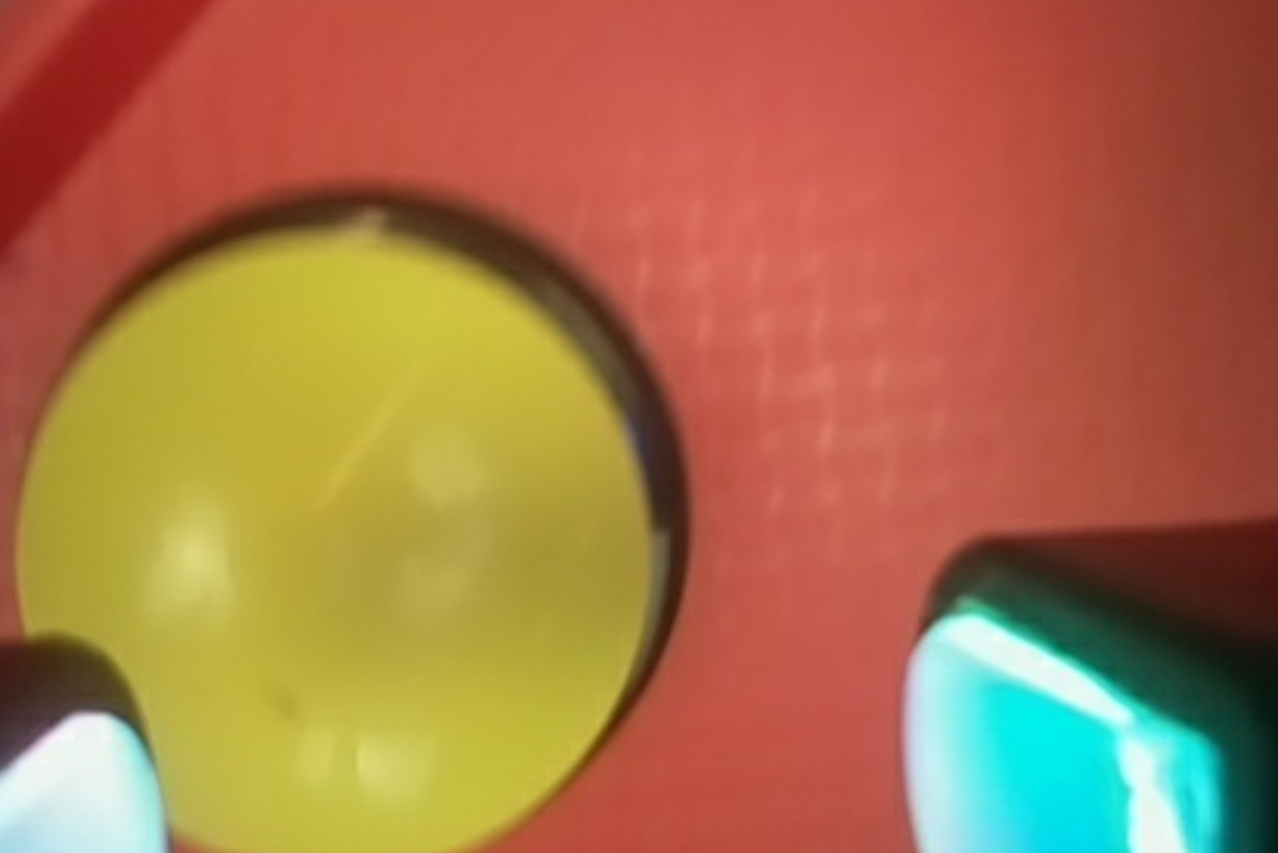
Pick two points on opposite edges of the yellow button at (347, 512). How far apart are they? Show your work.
Actual size ≈ 7.3 cm
Opposite edges: (168, 263), (550, 794)
Size in pixels = √((550 − 168)² + (794 − 263)²) = 654 px
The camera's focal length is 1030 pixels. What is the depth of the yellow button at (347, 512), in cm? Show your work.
Depth = focal length × actual size / size in pixels = 1030 × 7.3 / 654 = 11.5 cm
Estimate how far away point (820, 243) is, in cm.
14.8
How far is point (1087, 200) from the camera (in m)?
0.15
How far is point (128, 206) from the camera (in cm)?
14.2
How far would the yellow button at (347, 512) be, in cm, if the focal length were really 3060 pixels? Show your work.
Depth = focal length × actual size / size in pixels = 3060 × 7.3 / 654 = 34.2 cm
